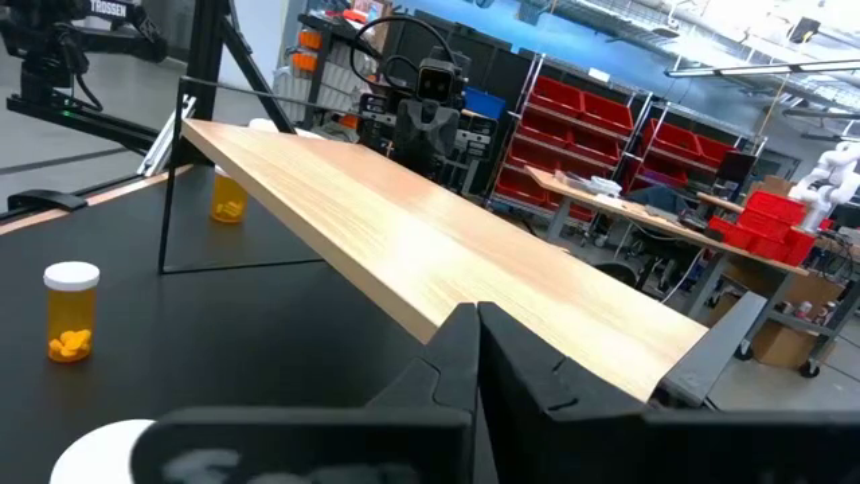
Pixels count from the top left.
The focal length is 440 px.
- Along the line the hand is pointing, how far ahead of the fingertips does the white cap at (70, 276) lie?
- Along the tool axis, the white cap at (70, 276) sits beyond the tool tip by 146 mm.
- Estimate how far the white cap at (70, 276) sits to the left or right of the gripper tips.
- The lateral move that lines the hand up with the white cap at (70, 276) is 233 mm left.
